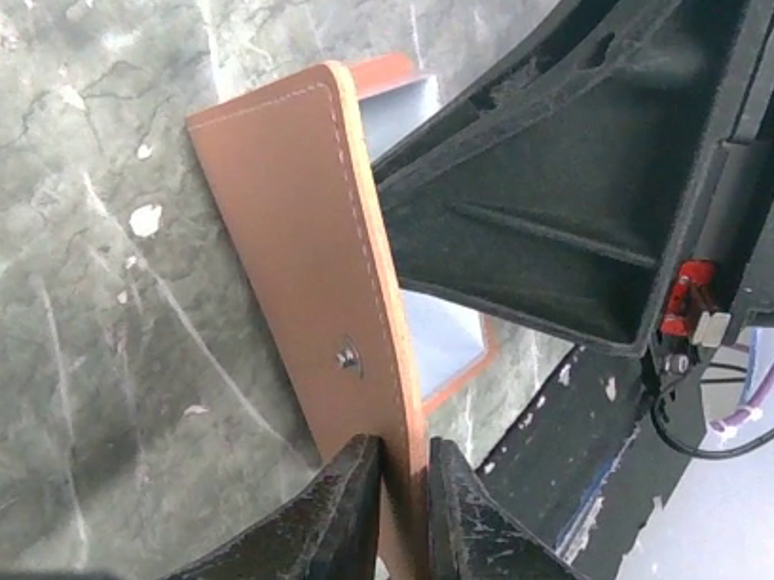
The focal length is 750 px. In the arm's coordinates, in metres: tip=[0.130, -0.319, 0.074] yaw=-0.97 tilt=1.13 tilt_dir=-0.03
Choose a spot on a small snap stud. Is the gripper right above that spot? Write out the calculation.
Small snap stud: pixel (346, 357)
Where the gripper would land: (241, 431)
Gap right in the picture: about -0.015 m, ignoring height (the point only appears right of the landing spot because of the viewpoint)
Gap up in the picture: about 0.021 m
Picture right, in the arm's axes = (cos(yaw), sin(yaw)) = (cos(-0.97), sin(-0.97)) = (0.565, -0.825)
Picture up, in the arm's axes = (-sin(yaw), cos(yaw)) = (0.825, 0.565)
Move = gap right * picture right + gap up * picture up = -0.015 * (0.565, -0.825) + 0.021 * (0.825, 0.565) = (0.009, 0.024) m
New position = tip + move = (0.130, -0.319) + (0.009, 0.024) = (0.139, -0.295) m
Length of the move = sqrt(0.009^2 + 0.024^2) = 0.026 m
Lined up (within 0.02 m)? 0.026 >= 0.02, so no
